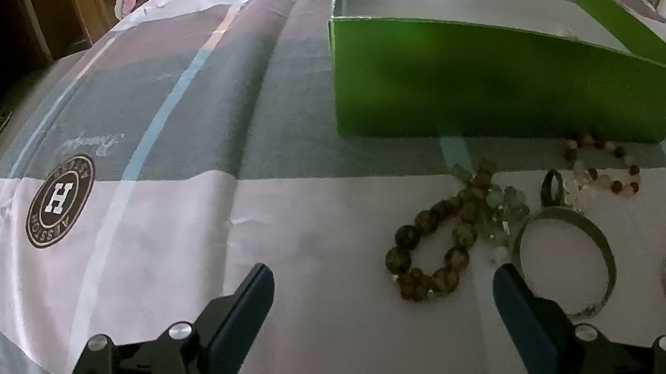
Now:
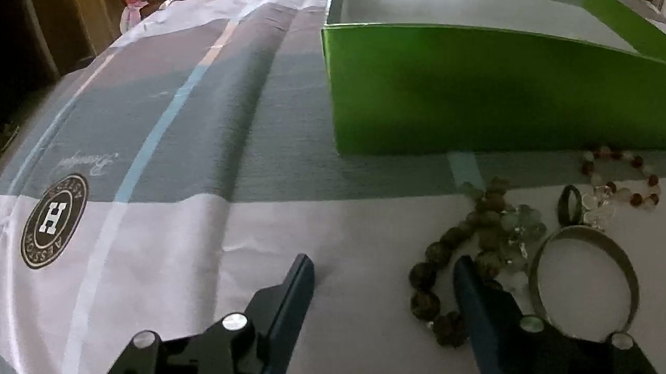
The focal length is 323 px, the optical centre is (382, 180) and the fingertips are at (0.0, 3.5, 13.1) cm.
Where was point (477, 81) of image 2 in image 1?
[469, 71]
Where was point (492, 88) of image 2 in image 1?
[482, 77]
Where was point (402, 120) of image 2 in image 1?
[398, 105]
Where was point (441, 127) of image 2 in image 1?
[434, 113]
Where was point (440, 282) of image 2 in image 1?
[422, 248]
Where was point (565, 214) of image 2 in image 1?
[547, 196]
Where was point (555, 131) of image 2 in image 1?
[541, 120]
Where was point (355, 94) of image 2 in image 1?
[356, 81]
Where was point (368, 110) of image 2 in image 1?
[367, 95]
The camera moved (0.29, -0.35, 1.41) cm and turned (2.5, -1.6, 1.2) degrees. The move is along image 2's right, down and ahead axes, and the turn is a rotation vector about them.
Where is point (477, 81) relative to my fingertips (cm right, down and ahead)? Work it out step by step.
Match in image 1: (469, 71)
Lens distortion: small
Corrected for the turn = (469, 71) rotated by (-2.5, 1.6, -1.2) degrees = (475, 84)
Parallax in y = 84 - 81 = 3 px, too small to triangulate
Depth ~ 13.8 cm
Right of the camera ~ 4.3 cm
Down from the camera ~ -4.5 cm
From the fingertips = (right, down, depth) - fingertips = (4.3, -4.5, 13.8) - (0.0, 3.5, 13.1) = (4.3, -8.0, 0.7) cm
Would closing now pinch that exact spot? no
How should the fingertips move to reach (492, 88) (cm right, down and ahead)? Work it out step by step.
Match in image 1: (482, 77)
Lens distortion: small
Corrected for the turn = (482, 77) rotated by (-2.5, 1.6, -1.2) degrees = (489, 89)
Parallax in x = 489 - 492 = -3 px, too small to triangulate
Depth ~ 14.1 cm
Right of the camera ~ 5.1 cm
Down from the camera ~ -4.3 cm
From the fingertips = (right, down, depth) - fingertips = (5.1, -4.3, 14.1) - (0.0, 3.5, 13.1) = (5.1, -7.8, 1.0) cm
Would closing now pinch that exact spot? no
